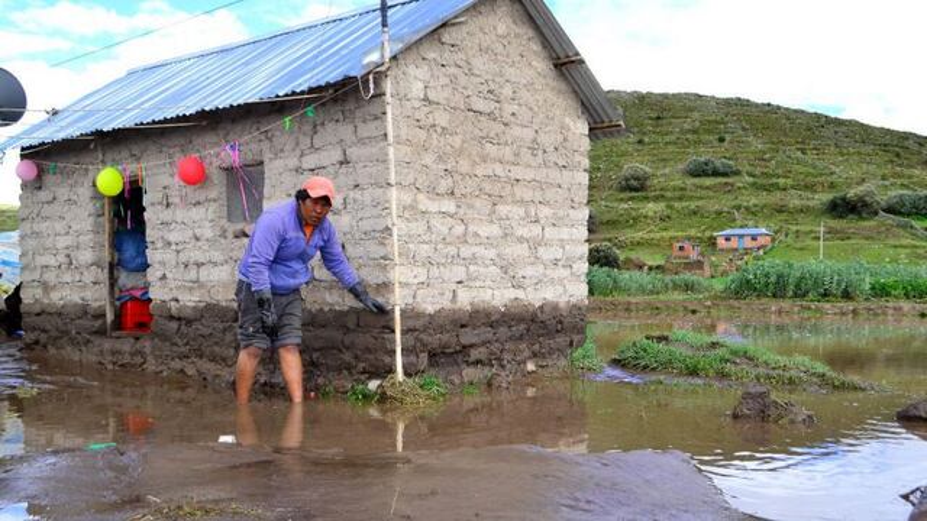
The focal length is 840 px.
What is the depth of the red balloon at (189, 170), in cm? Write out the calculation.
Edges: (191, 154), (191, 186)
Physical size ≈ 31.5 cm
Size in the image = 186 − 154 = 32 px
Depth = focal length × physical size / size in the image = 840 × 31.5 / 32 = 826.9 cm
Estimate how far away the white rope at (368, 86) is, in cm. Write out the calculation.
Edges: (367, 73), (367, 100)
Physical size ≈ 22.5 cm
Size in the image = 100 − 73 = 27 px
Depth = focal length × physical size / size in the image = 840 × 22.5 / 27 = 700.0 cm
